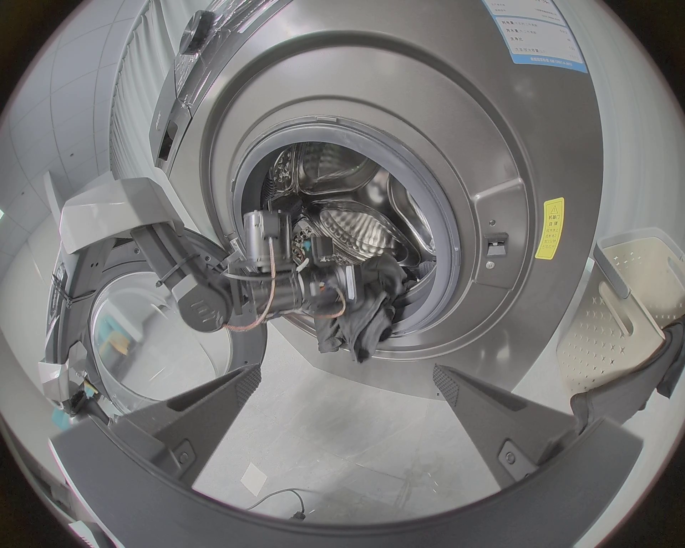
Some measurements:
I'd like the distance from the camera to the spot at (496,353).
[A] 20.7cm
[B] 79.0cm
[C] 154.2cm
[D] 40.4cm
A
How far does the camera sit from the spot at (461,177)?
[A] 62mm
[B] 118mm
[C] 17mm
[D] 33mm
B
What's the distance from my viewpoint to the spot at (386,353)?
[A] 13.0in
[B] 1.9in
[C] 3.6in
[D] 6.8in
A
